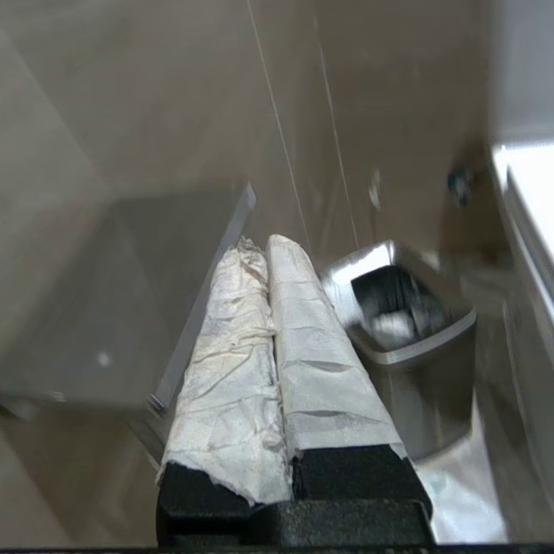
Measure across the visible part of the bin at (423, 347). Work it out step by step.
Real size: about 35.6 cm
Edges: (372, 247), (467, 431)
Size in pixels = sqrt((467 - 372)^2 + (431 - 247)^2) = 207 px
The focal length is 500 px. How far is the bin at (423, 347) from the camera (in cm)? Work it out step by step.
Depth = focal length * real size / size in pixels = 500 * 35.6 / 207 = 86.0 cm
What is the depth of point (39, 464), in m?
0.279
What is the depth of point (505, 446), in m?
0.829
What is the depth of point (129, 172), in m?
0.347
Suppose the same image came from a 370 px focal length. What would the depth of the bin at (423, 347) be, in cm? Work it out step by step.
Depth = focal length * real size / size in pixels = 370 * 35.6 / 207 = 63.6 cm
